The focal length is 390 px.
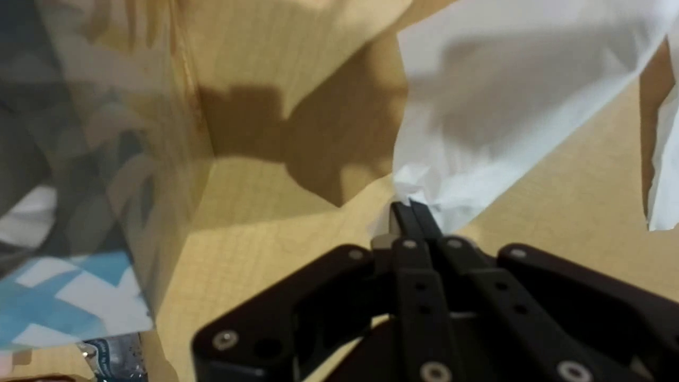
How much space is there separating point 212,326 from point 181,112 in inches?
4.50

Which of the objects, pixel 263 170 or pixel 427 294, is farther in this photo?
pixel 263 170

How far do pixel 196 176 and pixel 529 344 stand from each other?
156mm

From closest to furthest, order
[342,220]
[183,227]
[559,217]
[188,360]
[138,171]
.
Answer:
[188,360]
[138,171]
[183,227]
[342,220]
[559,217]

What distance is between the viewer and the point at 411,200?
0.162m

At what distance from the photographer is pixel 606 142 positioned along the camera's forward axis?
26.5 centimetres

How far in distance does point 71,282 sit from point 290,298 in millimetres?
59

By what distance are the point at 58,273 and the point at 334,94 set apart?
162 millimetres

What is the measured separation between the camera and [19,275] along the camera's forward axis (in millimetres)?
99

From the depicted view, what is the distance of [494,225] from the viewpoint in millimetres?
282

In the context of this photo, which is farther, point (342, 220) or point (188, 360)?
point (342, 220)

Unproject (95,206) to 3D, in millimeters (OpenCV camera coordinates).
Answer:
(-62, 4, 98)

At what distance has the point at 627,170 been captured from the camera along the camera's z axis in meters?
0.278

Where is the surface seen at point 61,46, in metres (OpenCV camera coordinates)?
(-0.062, -0.032, 0.087)

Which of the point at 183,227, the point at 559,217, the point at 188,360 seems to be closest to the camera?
the point at 188,360

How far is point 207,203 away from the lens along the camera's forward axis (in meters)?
0.243

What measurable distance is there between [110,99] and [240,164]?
0.426 feet

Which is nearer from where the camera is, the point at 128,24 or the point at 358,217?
the point at 128,24

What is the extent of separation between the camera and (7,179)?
0.294 feet

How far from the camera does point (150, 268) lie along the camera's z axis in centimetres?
11.8

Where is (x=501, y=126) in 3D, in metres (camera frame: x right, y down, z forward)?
(0.062, -0.026, 0.152)

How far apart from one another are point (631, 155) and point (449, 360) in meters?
0.278

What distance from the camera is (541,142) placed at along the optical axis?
0.152 metres
